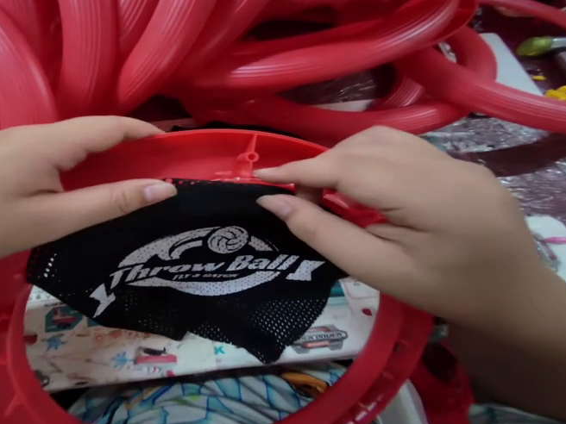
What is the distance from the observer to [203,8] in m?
0.14

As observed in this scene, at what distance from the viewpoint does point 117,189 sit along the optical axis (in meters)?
0.10

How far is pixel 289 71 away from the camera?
0.21 m

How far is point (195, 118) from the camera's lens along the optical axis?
0.931 ft

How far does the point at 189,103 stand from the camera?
27.7 centimetres

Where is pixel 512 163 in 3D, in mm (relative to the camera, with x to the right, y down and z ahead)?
(217, -67, 353)

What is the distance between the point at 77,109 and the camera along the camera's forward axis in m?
0.17

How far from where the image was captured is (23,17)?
128 millimetres

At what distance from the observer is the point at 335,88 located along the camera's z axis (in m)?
0.34

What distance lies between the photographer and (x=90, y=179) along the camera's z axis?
4.63 inches

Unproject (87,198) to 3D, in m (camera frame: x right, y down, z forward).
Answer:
(-0.076, -0.006, 0.093)

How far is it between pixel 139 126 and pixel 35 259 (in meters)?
0.10

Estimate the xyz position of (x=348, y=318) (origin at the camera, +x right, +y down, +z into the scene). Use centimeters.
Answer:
(4.6, 10.9, 25.5)
